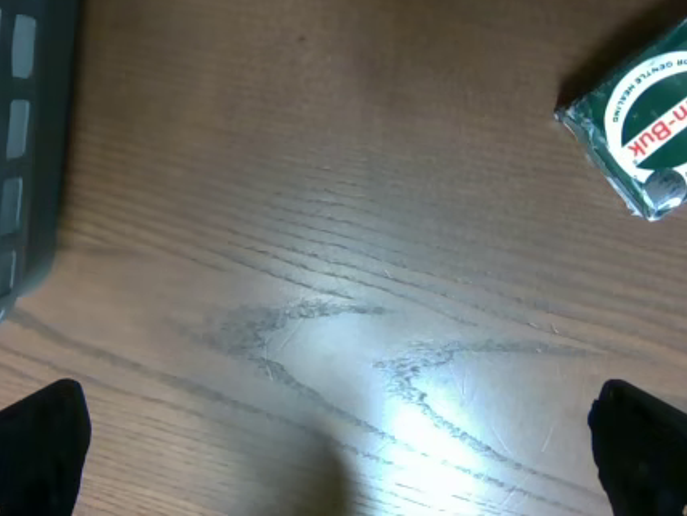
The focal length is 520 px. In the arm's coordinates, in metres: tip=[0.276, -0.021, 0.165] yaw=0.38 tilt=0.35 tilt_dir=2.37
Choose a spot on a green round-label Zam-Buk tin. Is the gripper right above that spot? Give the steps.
Green round-label Zam-Buk tin: pixel (678, 116)
Where the gripper would land: (383, 245)
Gap right in the image ≈ 0.123 m
Gap up in the image ≈ 0.063 m
Image right, in the arm's axes = (cos(yaw), sin(yaw)) = (cos(0.38), sin(0.38)) = (0.929, 0.371)
Image up, in the arm's axes = (-sin(yaw), cos(yaw)) = (-0.371, 0.929)
Move = gap right · image right + gap up · image up = 0.123 · (0.929, 0.371) + 0.063 · (-0.371, 0.929) = (0.091, 0.104) m
Target = tip + move = (0.276, -0.021) + (0.091, 0.104) = (0.367, 0.083) m
Length of the move = √(0.091² + 0.104²) = 0.138 m
Lined up (within 0.02 m)? 0.138 ≥ 0.02, so no
